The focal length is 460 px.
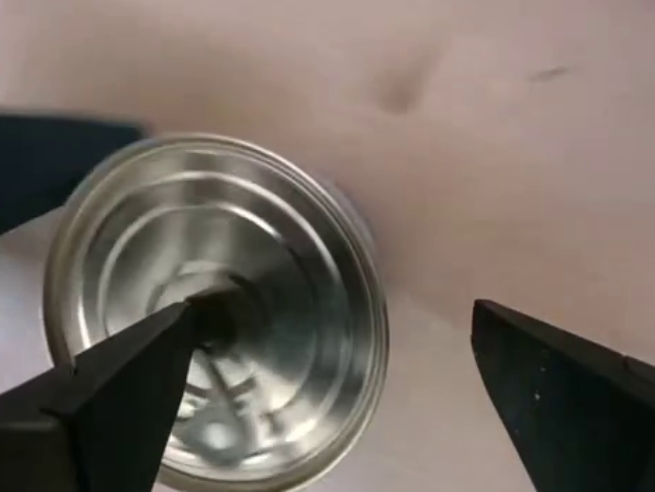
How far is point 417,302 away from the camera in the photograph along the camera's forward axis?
0.435 ft

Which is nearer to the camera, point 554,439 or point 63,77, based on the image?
point 554,439

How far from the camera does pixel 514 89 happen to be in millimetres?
120

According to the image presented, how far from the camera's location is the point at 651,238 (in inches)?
4.70

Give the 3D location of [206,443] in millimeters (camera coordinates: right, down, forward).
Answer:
(-33, 54, 122)

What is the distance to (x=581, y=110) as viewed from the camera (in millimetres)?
118

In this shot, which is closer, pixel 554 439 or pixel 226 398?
pixel 554 439

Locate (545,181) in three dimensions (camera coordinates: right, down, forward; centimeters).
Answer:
(5.6, -1.7, 12.2)

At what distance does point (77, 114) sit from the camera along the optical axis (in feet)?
0.48

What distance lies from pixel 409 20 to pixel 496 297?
7.8cm

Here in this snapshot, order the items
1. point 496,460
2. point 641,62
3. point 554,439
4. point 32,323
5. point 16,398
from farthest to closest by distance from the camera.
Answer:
1. point 32,323
2. point 496,460
3. point 641,62
4. point 554,439
5. point 16,398

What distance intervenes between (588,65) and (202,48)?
105 millimetres

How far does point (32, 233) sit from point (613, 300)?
18.7 cm

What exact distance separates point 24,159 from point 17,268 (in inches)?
2.51

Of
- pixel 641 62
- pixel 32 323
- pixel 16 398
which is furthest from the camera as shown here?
pixel 32 323

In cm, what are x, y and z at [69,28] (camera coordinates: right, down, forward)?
(-8.6, -7.2, 14.3)

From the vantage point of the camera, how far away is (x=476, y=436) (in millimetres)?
135

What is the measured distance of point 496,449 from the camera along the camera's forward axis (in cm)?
13.4

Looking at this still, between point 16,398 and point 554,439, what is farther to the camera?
point 554,439

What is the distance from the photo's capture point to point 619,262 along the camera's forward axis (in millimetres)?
122

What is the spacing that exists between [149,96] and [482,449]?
147mm

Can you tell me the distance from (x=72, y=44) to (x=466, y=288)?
0.15m

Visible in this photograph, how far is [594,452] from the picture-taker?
0.240 feet
